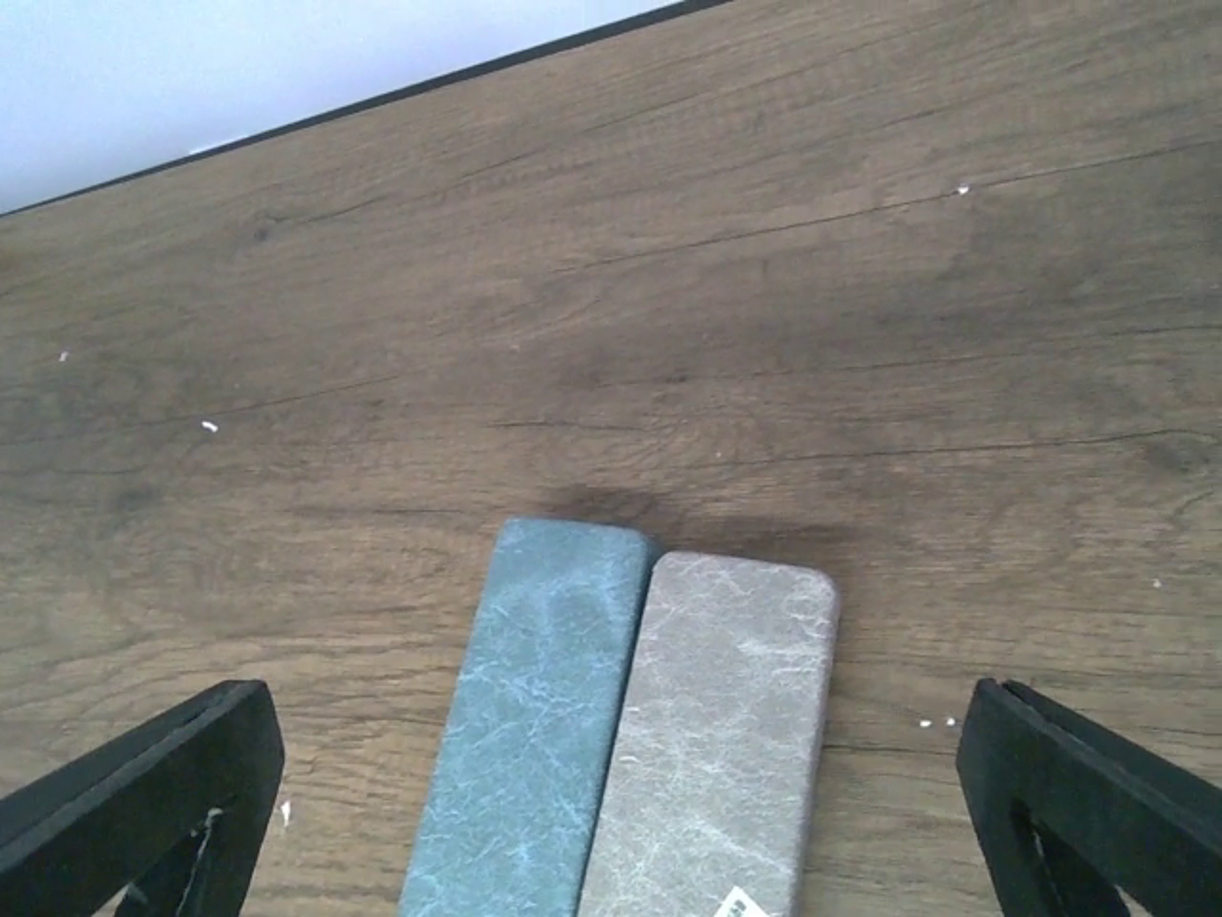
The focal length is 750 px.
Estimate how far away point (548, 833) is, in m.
0.252
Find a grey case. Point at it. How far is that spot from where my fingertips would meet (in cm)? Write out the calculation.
Where the fingertips would meet: pixel (619, 727), depth ≈ 9.5 cm
Grey case: pixel (711, 778), depth ≈ 24.0 cm
Ahead = object depth - fingertip depth = 24.0 - 9.5 = 14.5 cm
Right of the fingertips ≈ 3.2 cm
Down from the fingertips ≈ 6.9 cm
Straight-line distance = √(ahead² + right² + down²) = √(14.5² + 3.2² + 6.9²) = 16.4 cm
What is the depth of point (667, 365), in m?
0.348
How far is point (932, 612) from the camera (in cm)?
26.7
